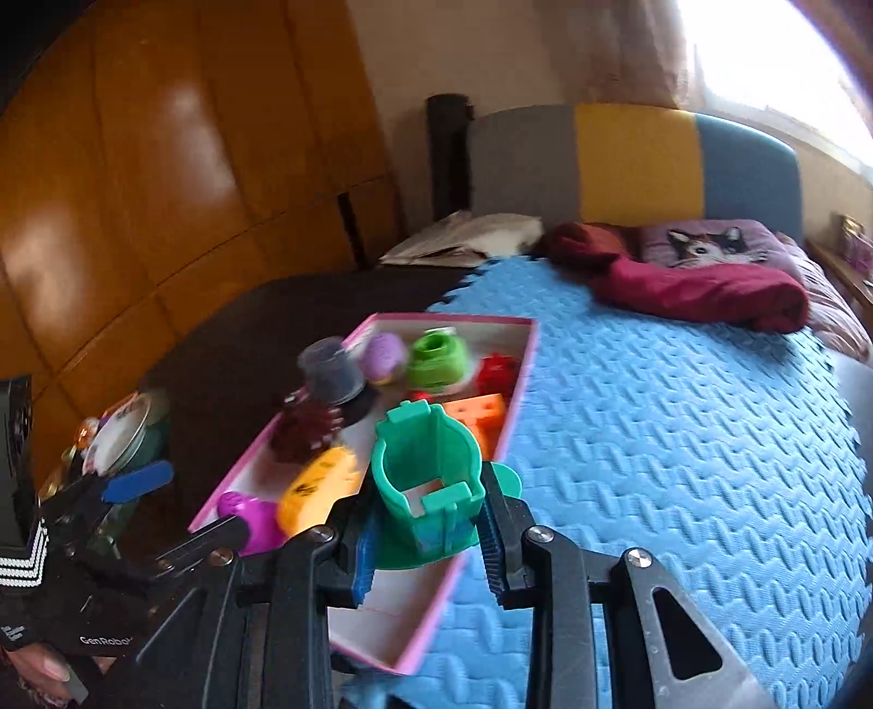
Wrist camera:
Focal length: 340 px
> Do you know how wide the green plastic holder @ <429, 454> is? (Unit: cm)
about 2.8 cm
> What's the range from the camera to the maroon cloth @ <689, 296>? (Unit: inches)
about 11.6 in
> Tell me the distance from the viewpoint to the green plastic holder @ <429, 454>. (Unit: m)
about 0.111 m
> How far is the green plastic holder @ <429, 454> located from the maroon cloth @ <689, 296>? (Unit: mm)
about 376 mm
